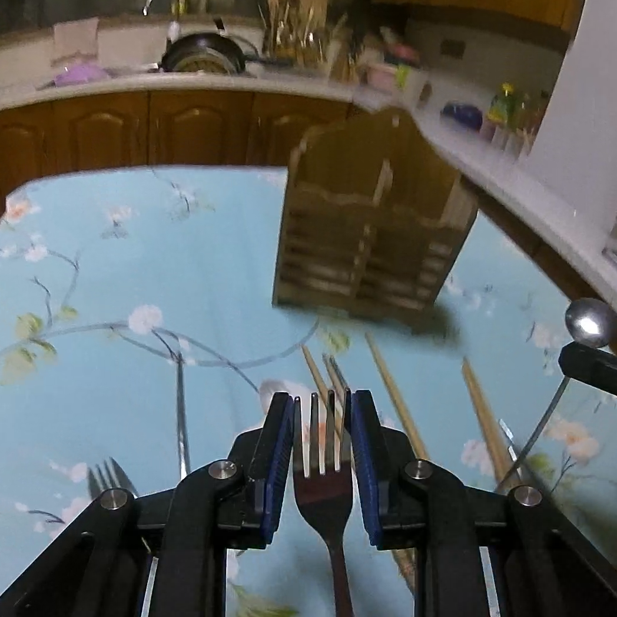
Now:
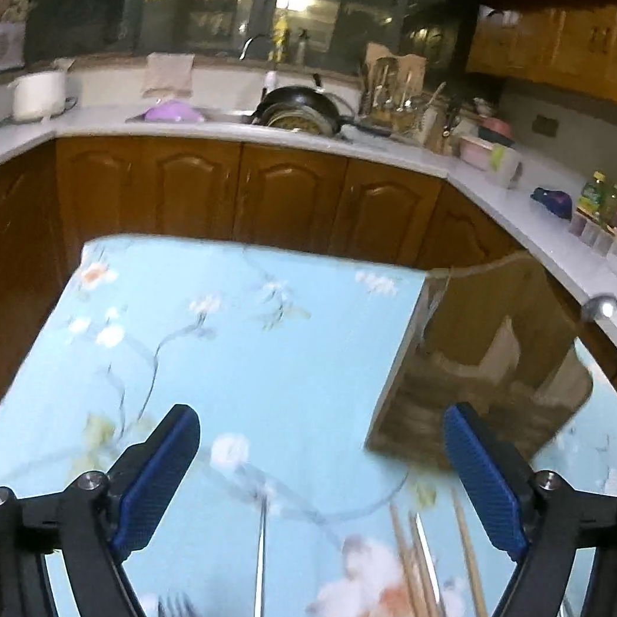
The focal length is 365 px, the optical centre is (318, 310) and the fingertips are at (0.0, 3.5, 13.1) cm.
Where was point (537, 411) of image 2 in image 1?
[429, 236]
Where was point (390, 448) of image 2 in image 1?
[297, 301]
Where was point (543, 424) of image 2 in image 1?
[440, 253]
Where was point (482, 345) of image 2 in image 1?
[370, 187]
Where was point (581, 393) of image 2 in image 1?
[468, 214]
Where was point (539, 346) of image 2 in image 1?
[423, 182]
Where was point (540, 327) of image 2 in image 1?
[420, 165]
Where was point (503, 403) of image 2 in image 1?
[390, 227]
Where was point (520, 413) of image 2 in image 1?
[411, 238]
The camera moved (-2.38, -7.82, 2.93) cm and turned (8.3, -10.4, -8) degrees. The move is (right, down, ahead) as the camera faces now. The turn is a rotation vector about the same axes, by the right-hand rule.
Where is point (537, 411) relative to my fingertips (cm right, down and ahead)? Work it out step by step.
In image 1: (429, 236)
Lens distortion: too large to triangulate
Depth by eye ≈ 22.1 cm
Right of the camera ≈ 15.8 cm
Down from the camera ≈ 7.3 cm
From the fingertips = (right, down, depth) - fingertips = (15.8, 7.3, 22.1) - (0.0, 3.5, 13.1) = (15.8, 3.8, 9.0) cm
Would closing now pinch that exact spot? no
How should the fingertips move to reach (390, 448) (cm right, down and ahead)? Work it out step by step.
In image 1: (297, 301)
Lens distortion: too large to triangulate
Depth by eye ≈ 28.6 cm
Right of the camera ≈ 6.0 cm
Down from the camera ≈ 11.6 cm
From the fingertips = (right, down, depth) - fingertips = (6.0, 11.6, 28.6) - (0.0, 3.5, 13.1) = (6.0, 8.1, 15.5) cm
Would closing now pinch that exact spot? no
